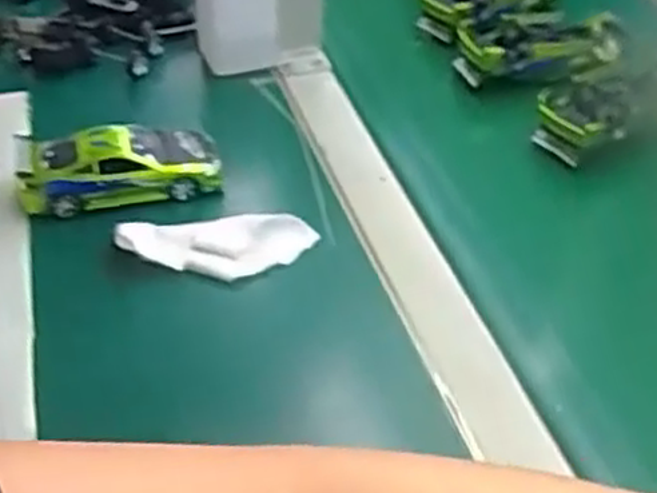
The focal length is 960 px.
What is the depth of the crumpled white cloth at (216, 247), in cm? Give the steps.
Edge pixels: (116, 247), (319, 234)
Physical size ≈ 12.3 cm
Apparent size = √((319 − 116)² + (247 − 234)²) = 203 px
Distance from the camera = focal length × physical size / apparent size = 960 × 12.3 / 203 = 58.2 cm
